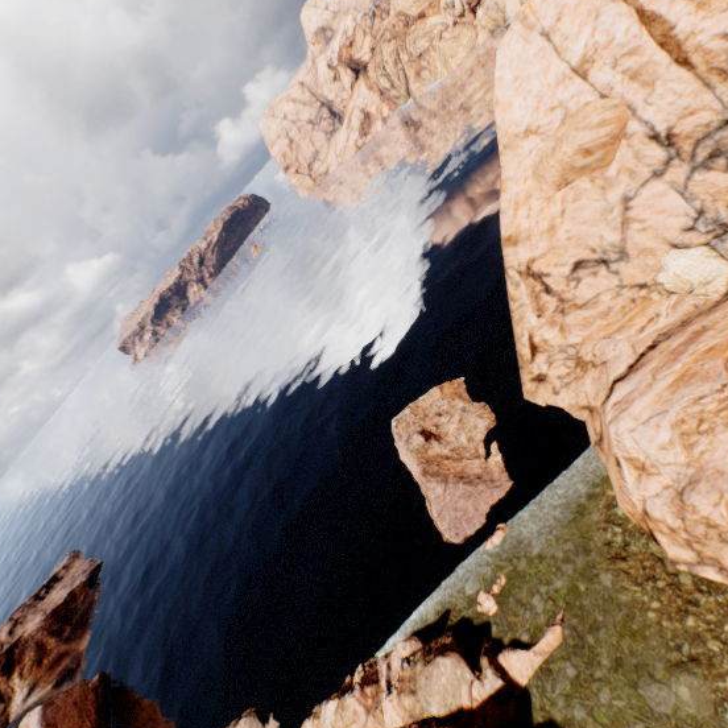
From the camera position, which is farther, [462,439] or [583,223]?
[462,439]

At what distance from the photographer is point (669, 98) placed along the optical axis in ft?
62.2

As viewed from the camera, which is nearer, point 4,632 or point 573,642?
point 573,642

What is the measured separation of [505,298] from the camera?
40.6m

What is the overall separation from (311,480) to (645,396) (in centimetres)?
3461

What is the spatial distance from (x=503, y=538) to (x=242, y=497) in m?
37.9

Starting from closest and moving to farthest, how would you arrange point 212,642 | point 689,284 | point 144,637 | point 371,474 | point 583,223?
point 689,284, point 583,223, point 371,474, point 212,642, point 144,637

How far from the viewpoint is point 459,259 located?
167 ft

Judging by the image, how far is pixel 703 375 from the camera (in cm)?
1709

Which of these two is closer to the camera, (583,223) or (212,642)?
(583,223)

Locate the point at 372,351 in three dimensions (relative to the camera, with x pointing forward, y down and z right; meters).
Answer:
(53.23, -1.77, 1.21)

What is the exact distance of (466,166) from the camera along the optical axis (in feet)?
215

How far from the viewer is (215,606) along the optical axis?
4627 centimetres

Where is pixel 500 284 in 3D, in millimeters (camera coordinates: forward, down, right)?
(42443, -8325, 14117)

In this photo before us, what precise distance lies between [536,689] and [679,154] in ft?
87.3

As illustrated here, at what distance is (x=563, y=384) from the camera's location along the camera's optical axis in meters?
29.3

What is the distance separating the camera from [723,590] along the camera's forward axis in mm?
16536

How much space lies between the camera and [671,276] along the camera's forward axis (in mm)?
22048

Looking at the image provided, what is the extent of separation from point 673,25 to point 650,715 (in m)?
27.6

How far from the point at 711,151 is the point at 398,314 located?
122 ft

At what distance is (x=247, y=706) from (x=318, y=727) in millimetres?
11352

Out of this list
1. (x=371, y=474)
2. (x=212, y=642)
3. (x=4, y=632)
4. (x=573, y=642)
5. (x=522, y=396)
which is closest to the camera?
(x=573, y=642)

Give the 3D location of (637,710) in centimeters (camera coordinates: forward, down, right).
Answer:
(1638, 1307, 1043)
